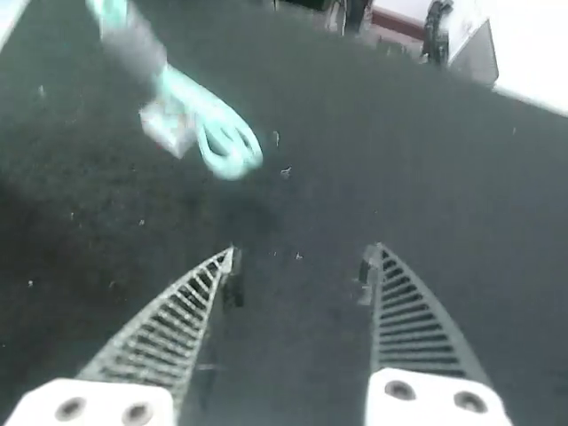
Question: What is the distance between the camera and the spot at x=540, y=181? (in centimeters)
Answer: About 35.9 centimeters.

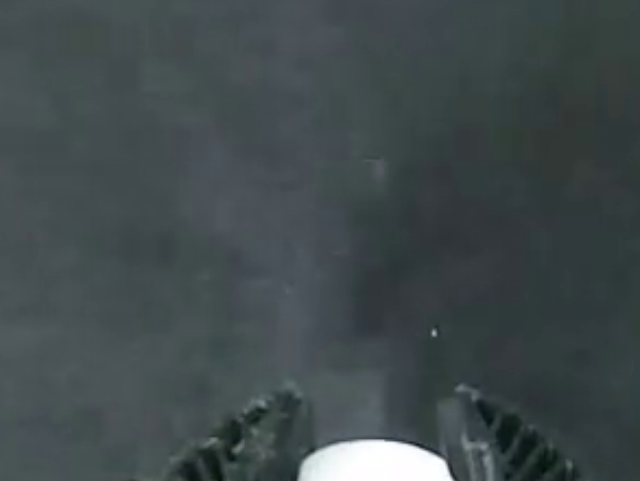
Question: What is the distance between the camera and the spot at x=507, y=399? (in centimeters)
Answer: About 13.9 centimeters.

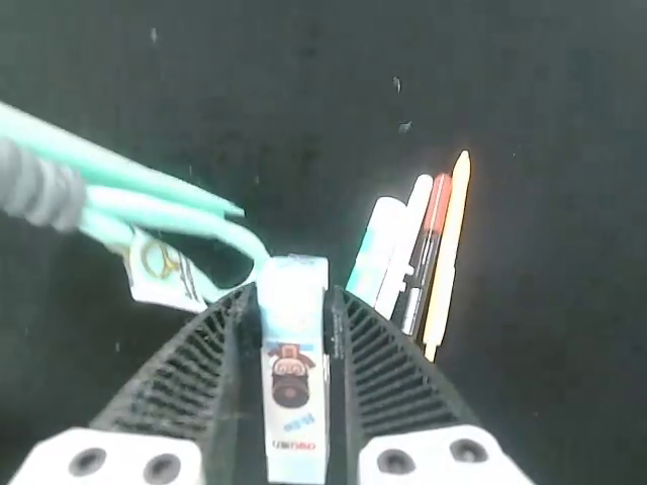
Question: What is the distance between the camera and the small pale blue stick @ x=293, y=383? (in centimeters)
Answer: About 13.0 centimeters.

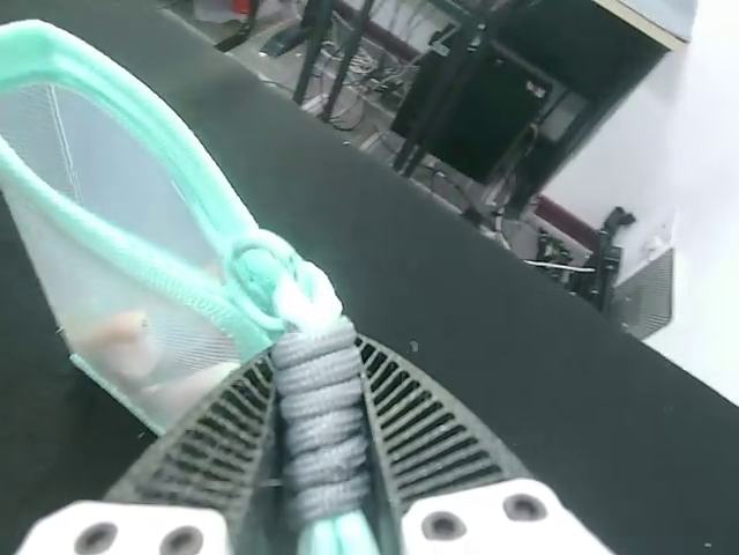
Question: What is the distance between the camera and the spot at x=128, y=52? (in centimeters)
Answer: About 50.9 centimeters.

